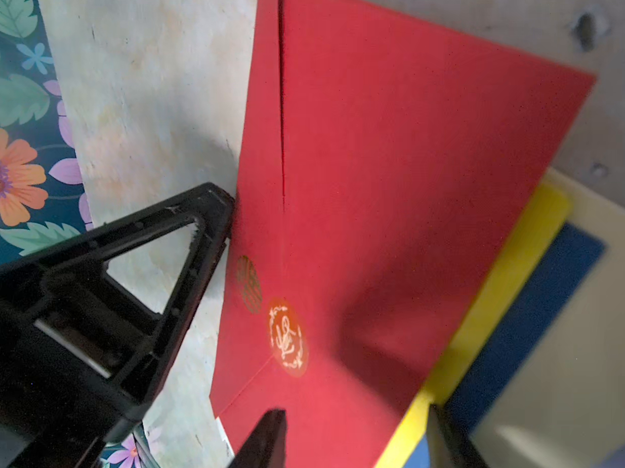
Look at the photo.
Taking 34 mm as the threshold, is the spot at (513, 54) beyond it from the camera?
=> Yes
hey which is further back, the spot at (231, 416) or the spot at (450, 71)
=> The spot at (231, 416)
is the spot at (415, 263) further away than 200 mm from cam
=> No
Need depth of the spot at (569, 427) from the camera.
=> About 73 mm
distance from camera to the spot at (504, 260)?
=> About 75 mm
